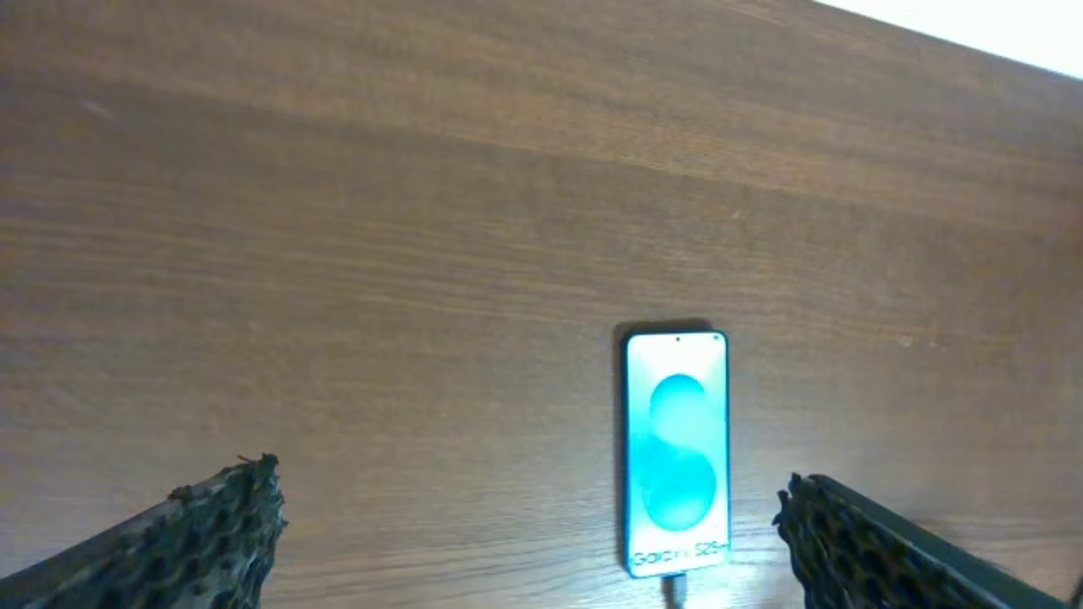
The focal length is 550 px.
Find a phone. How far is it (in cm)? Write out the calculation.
Position in the image: (679, 361)
Edge pixels: (675, 334), (678, 571)
Apparent span = sqrt((678 - 675)**2 + (571 - 334)**2) = 237 px
Physical span ~ 15.5 cm
Depth = focal length * physical span / apparent span = 550 * 15.5 / 237 = 36.0 cm
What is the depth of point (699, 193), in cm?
37.7
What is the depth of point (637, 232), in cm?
36.2
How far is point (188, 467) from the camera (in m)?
0.283
